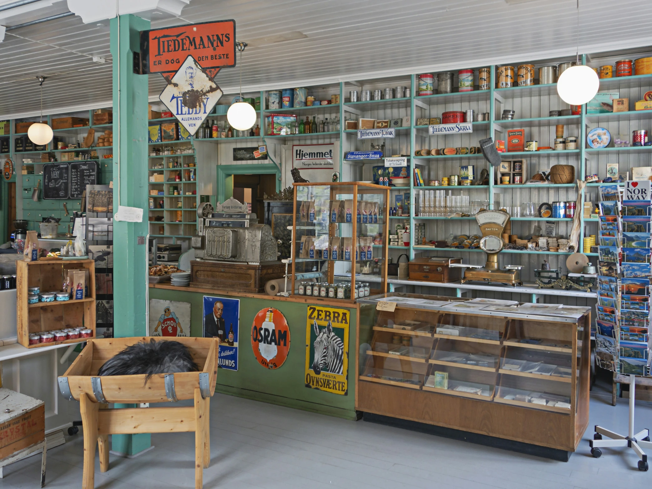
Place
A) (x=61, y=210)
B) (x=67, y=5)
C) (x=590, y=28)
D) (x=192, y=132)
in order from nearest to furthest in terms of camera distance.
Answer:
(x=192, y=132) < (x=67, y=5) < (x=590, y=28) < (x=61, y=210)

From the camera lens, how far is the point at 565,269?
6.09 m

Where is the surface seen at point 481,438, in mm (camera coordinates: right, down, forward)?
(1115, 1393, 3862)

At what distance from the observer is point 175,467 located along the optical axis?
11.7 ft

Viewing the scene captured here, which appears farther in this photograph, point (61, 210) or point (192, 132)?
point (61, 210)

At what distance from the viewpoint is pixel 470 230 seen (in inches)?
261

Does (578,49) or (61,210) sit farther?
(61,210)

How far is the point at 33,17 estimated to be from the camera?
4.62 m

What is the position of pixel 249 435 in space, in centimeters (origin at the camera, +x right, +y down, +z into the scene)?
(-57, 143, 410)

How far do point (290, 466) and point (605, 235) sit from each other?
276 centimetres

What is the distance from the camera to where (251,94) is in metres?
7.77

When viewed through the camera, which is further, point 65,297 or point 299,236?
point 299,236

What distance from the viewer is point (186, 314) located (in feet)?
17.4

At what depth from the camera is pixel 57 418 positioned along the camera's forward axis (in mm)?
4078

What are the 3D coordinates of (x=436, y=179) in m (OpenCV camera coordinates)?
(1.40, -0.82, 6.85)

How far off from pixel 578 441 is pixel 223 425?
2.62m

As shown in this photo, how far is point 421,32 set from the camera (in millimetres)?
5240

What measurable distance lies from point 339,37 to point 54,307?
11.8 feet

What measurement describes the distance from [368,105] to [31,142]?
6615 millimetres

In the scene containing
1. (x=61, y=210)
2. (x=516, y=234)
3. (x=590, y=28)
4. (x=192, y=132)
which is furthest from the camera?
(x=61, y=210)

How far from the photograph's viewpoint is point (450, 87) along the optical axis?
638cm

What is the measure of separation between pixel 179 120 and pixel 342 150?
377cm

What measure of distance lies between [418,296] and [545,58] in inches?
123
